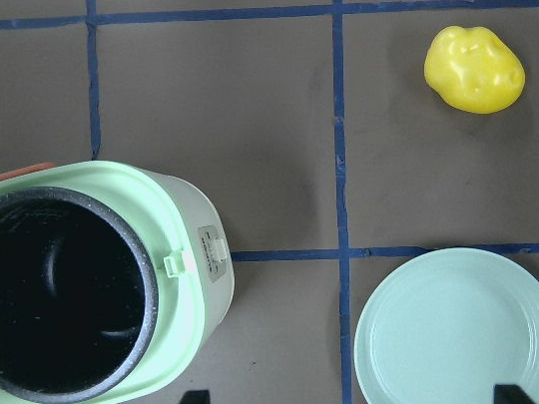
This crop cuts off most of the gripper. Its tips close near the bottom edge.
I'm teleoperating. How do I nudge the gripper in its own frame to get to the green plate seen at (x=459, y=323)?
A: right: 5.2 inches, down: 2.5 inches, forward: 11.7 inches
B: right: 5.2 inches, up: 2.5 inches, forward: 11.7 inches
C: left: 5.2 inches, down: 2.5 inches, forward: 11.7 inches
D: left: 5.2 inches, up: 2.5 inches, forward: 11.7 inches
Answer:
A
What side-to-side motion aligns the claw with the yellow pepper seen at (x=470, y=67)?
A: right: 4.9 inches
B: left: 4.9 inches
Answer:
A
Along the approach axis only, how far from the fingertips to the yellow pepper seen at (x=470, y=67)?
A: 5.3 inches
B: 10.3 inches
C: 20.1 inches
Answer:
B
